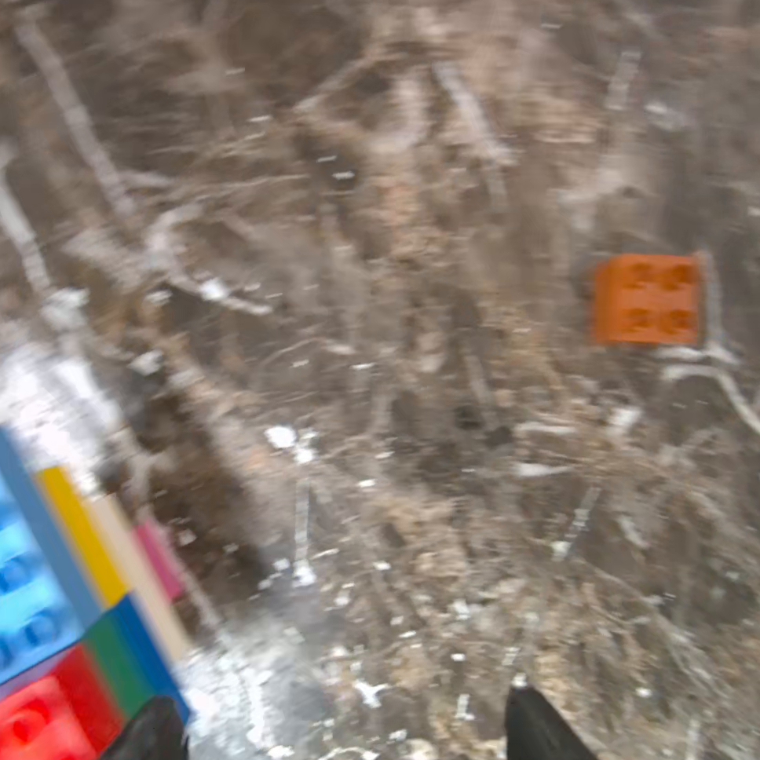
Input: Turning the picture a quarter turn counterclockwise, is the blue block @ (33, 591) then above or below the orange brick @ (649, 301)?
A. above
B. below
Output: B. below
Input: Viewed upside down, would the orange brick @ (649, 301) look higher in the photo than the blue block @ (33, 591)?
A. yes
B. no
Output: B. no
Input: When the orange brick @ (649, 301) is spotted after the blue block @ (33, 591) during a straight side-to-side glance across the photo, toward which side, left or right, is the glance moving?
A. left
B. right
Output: B. right
